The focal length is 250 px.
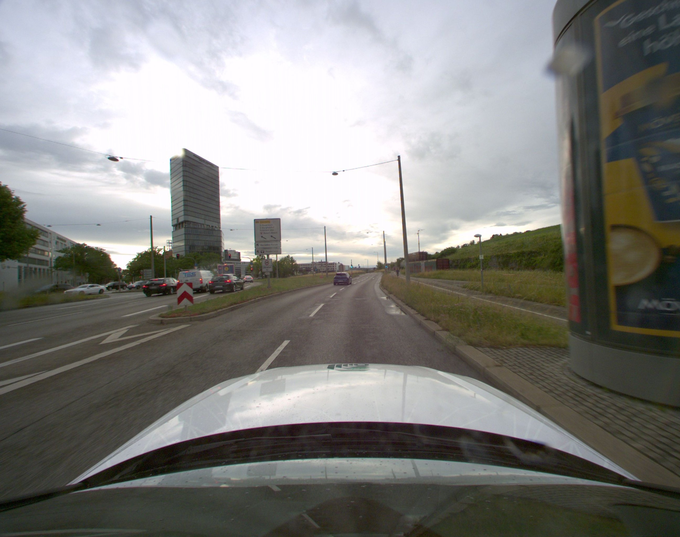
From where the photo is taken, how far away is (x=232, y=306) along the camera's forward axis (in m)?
10.1

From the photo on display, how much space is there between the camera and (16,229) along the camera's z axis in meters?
18.1

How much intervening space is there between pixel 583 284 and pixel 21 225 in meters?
30.9

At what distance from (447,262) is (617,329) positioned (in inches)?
1989

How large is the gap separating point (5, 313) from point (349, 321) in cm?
1837

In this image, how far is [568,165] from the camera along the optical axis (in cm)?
315

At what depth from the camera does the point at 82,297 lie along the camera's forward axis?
22.2 m

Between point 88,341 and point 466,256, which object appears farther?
point 466,256

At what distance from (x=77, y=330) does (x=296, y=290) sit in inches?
495

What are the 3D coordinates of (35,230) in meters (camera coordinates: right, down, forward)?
(-24.68, -2.85, 20.30)

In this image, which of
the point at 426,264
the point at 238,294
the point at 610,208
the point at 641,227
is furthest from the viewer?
the point at 426,264

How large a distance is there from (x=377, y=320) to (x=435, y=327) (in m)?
1.83

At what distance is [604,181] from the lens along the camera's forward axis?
2813 mm

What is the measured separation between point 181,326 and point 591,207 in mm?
8327

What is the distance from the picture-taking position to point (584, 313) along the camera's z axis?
3.04 metres

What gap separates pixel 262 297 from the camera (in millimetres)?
13672

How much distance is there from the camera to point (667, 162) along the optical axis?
8.15 feet

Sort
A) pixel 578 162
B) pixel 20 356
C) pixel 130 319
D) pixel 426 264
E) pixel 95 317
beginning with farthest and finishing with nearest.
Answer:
pixel 426 264 > pixel 95 317 > pixel 130 319 > pixel 20 356 > pixel 578 162

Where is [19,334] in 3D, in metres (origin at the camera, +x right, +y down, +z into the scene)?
(-8.94, 1.83, 6.99)

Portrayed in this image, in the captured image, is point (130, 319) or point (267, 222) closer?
point (130, 319)

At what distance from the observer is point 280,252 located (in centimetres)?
2025

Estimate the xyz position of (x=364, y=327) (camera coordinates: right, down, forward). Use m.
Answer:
(0.49, 1.51, 6.46)
